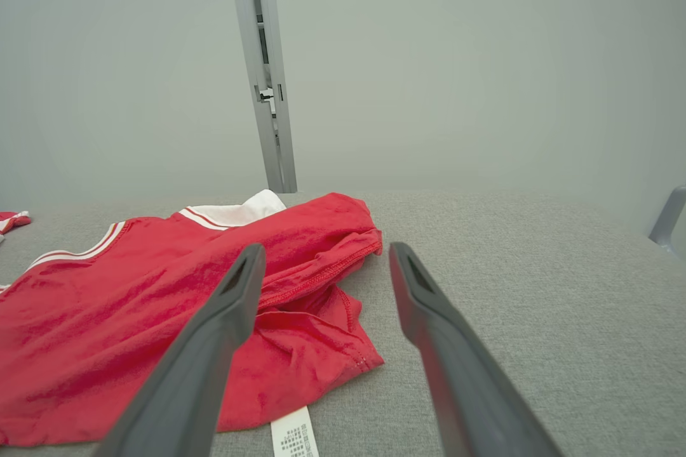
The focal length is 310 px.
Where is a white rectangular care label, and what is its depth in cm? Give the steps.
Pixel: (291, 429)
Endpoints: (273, 440), (312, 431)
Size in pixels = √((312 - 273)² + (440 - 431)²) = 40 px
Physical size ≈ 2.5 cm
Distance = focal length × physical size / size in pixels = 310 × 2.5 / 40 = 19.4 cm
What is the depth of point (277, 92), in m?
0.71
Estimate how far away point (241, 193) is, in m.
0.83
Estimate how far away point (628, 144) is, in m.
0.68
